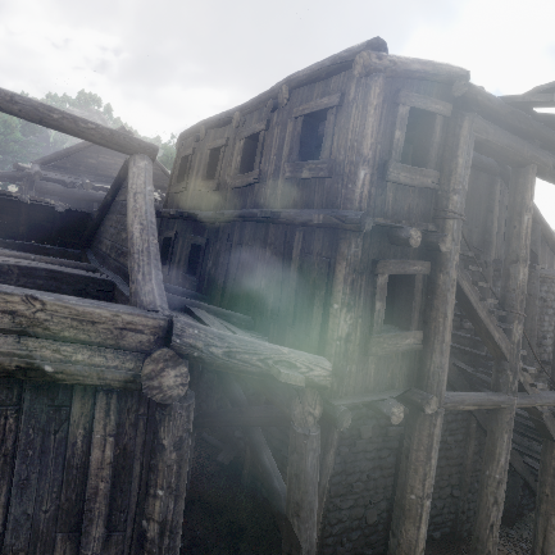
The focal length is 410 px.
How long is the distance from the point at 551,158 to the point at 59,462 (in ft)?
33.7

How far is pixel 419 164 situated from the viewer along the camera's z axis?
7.51 meters

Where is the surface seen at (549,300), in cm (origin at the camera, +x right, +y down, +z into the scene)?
(835, 60, 1403)

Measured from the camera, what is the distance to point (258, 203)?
880 cm

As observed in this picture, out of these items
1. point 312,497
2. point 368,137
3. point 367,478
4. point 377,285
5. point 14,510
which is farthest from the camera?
point 367,478

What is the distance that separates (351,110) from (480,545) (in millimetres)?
8730

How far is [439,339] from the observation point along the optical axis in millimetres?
7660

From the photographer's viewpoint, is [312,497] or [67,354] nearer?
[67,354]

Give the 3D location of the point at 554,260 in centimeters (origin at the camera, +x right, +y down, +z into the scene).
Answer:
(878, -66, 1433)

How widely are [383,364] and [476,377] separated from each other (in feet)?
15.9

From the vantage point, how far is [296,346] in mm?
7270

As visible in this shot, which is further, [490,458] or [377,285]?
[490,458]

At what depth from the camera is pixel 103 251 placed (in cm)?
886

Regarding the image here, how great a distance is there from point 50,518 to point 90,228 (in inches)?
309

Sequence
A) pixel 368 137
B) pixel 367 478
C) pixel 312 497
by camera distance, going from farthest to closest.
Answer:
pixel 367 478 → pixel 368 137 → pixel 312 497

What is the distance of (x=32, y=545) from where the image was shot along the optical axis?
13.6 ft

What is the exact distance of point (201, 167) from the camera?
38.7 ft

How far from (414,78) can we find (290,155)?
2.50 meters

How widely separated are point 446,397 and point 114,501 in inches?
230

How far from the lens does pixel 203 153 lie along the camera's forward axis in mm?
11873

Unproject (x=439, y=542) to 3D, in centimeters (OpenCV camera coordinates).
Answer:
(414, 688, 1223)

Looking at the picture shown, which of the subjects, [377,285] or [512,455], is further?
[512,455]

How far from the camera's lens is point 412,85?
695 cm
